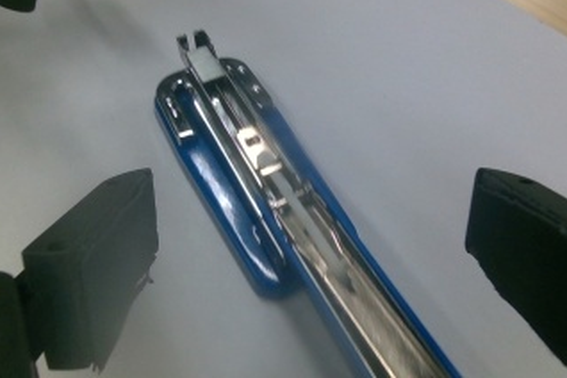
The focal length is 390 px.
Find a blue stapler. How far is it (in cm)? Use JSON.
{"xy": [291, 236], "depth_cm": 14.0}
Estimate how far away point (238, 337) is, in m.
0.148
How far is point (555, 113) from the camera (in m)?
0.218
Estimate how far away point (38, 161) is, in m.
0.198
